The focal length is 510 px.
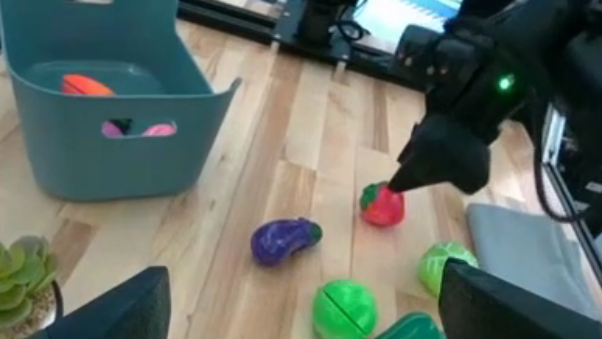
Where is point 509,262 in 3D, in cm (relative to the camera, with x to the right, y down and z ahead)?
(20.9, 9.4, 52.4)

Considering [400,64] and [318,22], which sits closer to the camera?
[400,64]

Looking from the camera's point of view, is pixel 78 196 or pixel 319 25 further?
pixel 319 25

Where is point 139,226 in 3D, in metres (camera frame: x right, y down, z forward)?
(-0.142, 0.050, 0.428)

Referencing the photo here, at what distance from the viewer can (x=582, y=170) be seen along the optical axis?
2.897 feet

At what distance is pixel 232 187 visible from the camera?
1.662 ft

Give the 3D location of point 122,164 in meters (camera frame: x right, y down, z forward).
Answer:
(-0.150, -0.005, 0.409)

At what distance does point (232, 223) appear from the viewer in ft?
1.531

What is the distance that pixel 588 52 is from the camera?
0.349m

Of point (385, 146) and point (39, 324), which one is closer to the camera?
point (39, 324)

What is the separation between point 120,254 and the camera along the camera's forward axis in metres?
0.398

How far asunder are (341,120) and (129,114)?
35.9 centimetres

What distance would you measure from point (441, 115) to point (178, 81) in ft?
0.993

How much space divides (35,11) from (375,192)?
0.413 metres

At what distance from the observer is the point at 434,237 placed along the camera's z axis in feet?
1.773

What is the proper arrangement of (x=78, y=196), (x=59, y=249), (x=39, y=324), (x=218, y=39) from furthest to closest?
(x=218, y=39)
(x=78, y=196)
(x=59, y=249)
(x=39, y=324)

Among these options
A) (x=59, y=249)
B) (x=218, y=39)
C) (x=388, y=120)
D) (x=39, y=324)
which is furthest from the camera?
(x=218, y=39)

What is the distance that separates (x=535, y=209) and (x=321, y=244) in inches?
12.52

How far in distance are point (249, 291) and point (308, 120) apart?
0.303 metres

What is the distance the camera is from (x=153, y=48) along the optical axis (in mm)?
603

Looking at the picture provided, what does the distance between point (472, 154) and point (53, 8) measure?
46.2 cm

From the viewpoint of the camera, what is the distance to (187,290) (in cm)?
39.0

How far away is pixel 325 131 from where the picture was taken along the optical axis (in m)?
0.648
